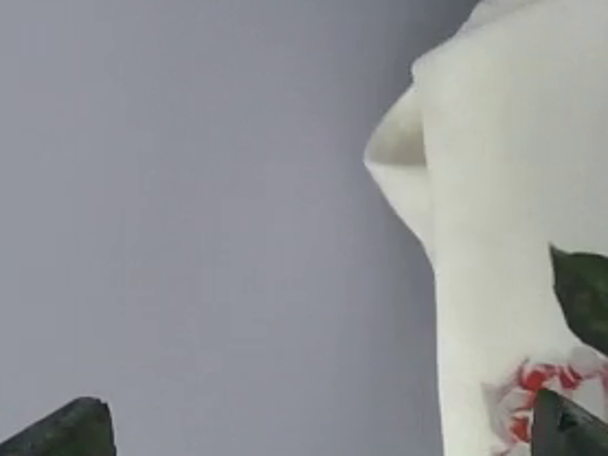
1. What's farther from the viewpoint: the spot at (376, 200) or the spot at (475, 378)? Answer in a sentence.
The spot at (376, 200) is further.
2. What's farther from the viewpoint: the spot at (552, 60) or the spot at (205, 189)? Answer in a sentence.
The spot at (205, 189) is further.
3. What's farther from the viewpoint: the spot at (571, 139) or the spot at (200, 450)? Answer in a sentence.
The spot at (200, 450) is further.
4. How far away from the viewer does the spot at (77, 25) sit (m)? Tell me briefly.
About 0.24 metres from the camera.
